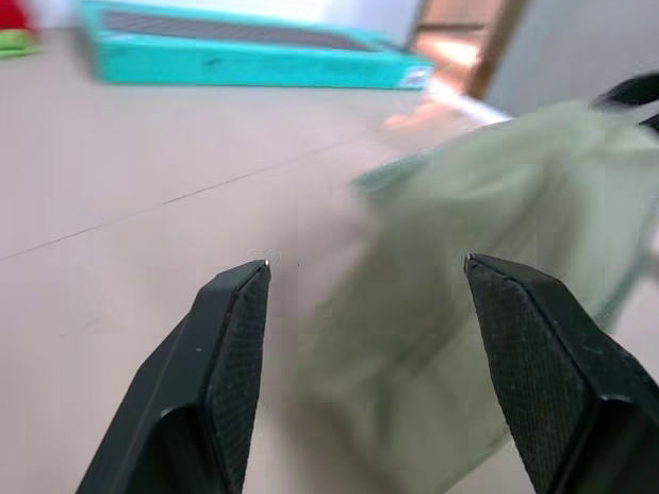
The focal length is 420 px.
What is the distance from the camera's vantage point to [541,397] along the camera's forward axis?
0.07 metres

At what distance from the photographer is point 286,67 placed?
1.768 ft

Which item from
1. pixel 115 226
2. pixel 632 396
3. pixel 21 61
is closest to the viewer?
pixel 632 396

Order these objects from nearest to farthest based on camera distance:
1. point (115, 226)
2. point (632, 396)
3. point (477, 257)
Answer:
point (632, 396) → point (477, 257) → point (115, 226)

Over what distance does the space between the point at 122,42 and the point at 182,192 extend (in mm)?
210

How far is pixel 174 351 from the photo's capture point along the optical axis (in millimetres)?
66

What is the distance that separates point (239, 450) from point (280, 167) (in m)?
0.34

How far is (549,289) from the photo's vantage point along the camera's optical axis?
0.242 ft

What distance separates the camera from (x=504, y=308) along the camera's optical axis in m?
0.08

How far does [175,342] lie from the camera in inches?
2.66

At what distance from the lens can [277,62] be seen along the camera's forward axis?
1.725ft

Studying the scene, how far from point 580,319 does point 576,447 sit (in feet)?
0.06

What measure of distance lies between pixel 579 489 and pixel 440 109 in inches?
27.01

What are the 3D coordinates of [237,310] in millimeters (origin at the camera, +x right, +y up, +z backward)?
(-16, -11, -74)

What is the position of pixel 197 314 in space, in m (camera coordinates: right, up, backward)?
(-0.023, -0.012, -0.072)

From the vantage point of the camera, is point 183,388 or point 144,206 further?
point 144,206

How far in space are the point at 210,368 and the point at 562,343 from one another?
0.176 ft

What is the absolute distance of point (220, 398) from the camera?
0.207 feet

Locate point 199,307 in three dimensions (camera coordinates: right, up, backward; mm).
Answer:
(-23, -11, -74)

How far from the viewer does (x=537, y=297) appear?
7.2cm

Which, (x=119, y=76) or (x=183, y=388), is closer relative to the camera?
(x=183, y=388)

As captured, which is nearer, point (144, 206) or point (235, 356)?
point (235, 356)
